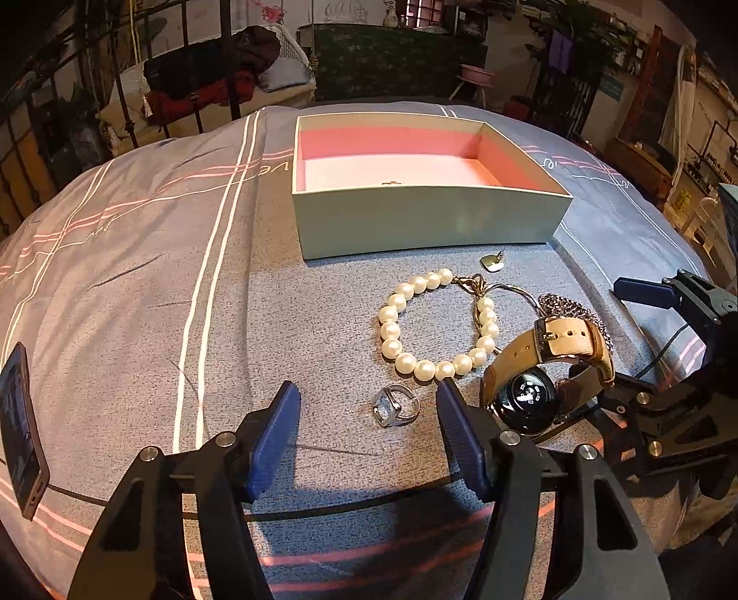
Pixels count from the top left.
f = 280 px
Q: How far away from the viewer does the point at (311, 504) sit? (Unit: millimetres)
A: Roughly 93 millimeters from the viewpoint.
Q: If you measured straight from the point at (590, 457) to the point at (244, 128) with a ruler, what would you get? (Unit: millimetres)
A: Looks like 466 millimeters.
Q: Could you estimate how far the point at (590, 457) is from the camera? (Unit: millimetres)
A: Its depth is about 54 millimeters.
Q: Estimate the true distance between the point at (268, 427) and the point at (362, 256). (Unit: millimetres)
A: Best guess: 123 millimeters.
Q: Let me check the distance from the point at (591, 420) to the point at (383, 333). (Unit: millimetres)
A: Around 128 millimeters, point to point.
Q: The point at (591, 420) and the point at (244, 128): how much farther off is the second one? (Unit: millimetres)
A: By about 203 millimeters.
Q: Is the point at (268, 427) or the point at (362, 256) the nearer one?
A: Looks like the point at (268, 427).
